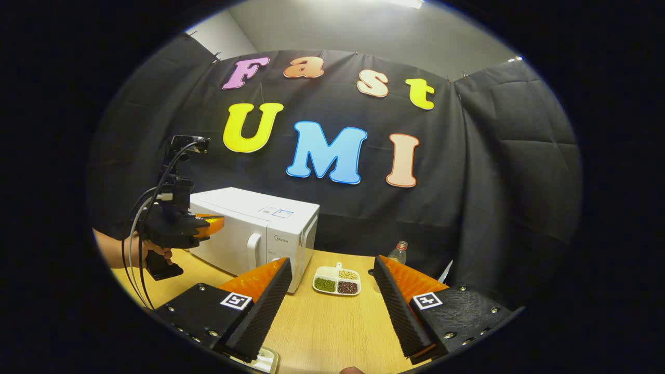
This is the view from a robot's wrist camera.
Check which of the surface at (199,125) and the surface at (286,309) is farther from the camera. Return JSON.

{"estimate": "surface at (199,125)"}

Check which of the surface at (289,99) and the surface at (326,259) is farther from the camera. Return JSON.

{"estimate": "surface at (289,99)"}

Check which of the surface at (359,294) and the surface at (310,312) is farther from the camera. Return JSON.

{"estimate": "surface at (359,294)"}

